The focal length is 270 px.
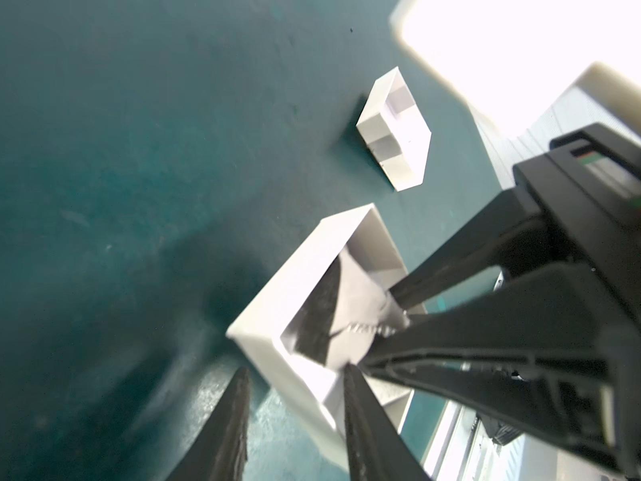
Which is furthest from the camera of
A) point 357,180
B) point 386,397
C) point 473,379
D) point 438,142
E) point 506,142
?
point 506,142

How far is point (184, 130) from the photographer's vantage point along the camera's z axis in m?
0.137

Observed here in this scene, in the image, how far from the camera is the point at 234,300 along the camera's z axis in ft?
0.451

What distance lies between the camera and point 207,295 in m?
0.129

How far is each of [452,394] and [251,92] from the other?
18.8 centimetres

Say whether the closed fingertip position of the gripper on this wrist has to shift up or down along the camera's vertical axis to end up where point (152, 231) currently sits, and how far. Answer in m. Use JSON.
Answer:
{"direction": "up", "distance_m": 0.051}

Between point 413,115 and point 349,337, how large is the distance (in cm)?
24.0

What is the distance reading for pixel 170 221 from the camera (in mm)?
123

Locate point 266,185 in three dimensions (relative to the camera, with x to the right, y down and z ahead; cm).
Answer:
(-3.5, -3.3, 16.6)

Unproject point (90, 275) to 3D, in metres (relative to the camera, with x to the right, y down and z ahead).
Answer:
(-0.092, 0.013, 0.099)

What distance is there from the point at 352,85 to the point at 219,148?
0.544 ft

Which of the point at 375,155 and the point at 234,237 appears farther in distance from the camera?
the point at 375,155

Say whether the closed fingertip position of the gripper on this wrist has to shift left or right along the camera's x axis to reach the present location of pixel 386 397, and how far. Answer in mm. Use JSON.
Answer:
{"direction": "right", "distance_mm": 41}

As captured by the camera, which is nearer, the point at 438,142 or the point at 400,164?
the point at 400,164

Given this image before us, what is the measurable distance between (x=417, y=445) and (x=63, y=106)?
0.945 feet

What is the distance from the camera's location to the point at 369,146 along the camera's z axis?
0.796 ft

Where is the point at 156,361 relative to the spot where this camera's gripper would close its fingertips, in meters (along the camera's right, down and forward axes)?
(-0.060, 0.000, 0.013)

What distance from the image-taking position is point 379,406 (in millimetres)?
78

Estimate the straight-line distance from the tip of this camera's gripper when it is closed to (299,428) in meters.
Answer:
0.071

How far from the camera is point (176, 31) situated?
0.476ft

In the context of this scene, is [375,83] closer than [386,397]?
No

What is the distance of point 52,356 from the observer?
0.289 ft

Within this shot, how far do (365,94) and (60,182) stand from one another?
0.254m

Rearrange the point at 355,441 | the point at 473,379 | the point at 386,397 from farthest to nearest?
the point at 386,397 → the point at 473,379 → the point at 355,441

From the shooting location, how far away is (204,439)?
0.214 feet

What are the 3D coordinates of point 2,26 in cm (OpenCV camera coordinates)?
(-12.8, -8.0, 9.3)
